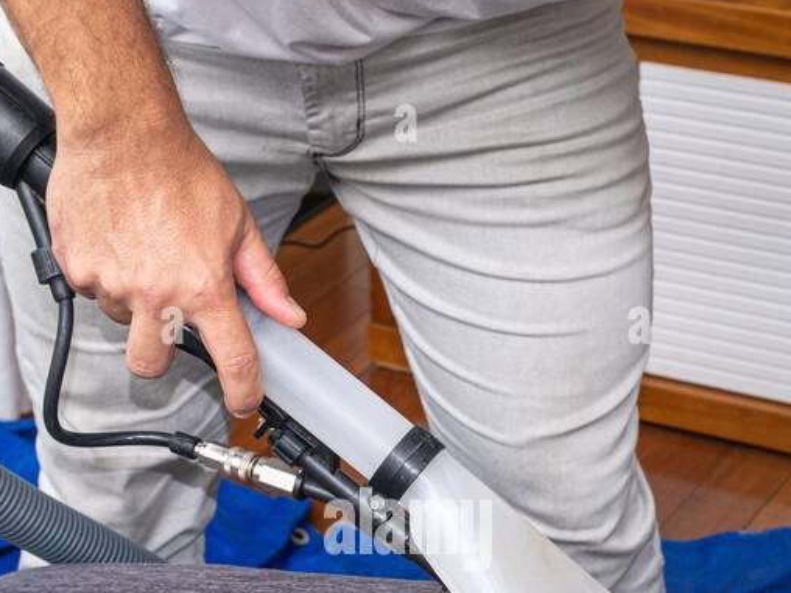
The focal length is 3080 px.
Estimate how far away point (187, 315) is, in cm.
159.4
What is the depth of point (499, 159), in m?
1.93
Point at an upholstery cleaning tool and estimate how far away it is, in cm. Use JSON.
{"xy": [293, 378], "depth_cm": 160.7}
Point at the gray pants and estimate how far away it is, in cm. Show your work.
Position in the image: (450, 256)
Opposite edges: (21, 354), (645, 220)
Span in the image = sqrt((645 - 21)^2 + (354 - 220)^2) = 638 px
Actual span: about 40.5 cm
Distance from the camera = focal length * actual span / span in the image = 3080 * 40.5 / 638 = 195.5 cm
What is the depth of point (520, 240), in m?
1.94
